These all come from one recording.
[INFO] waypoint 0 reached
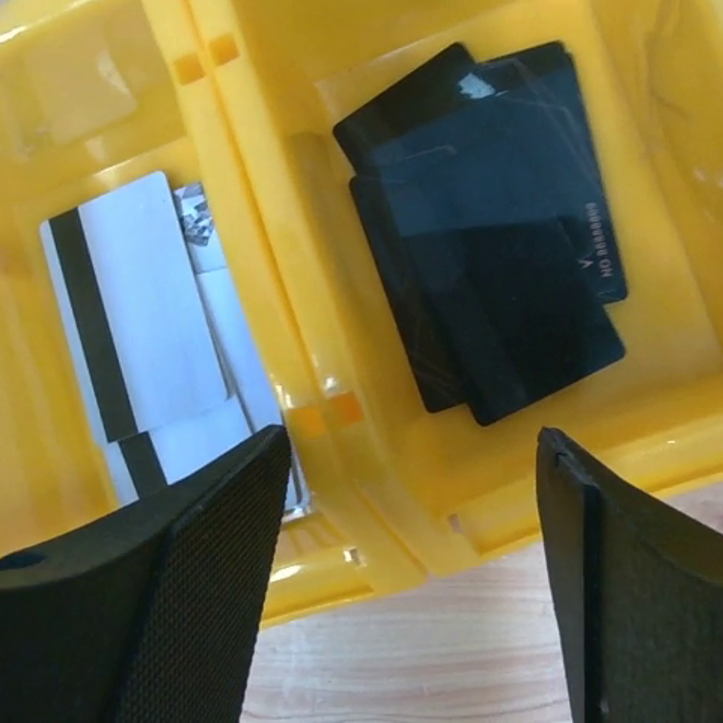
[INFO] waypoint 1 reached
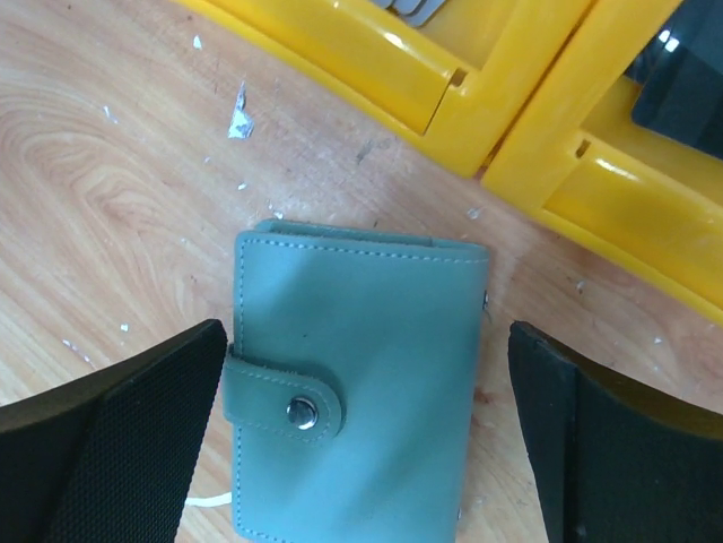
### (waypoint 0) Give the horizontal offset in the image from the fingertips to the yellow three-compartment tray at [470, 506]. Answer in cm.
right: 1.5 centimeters

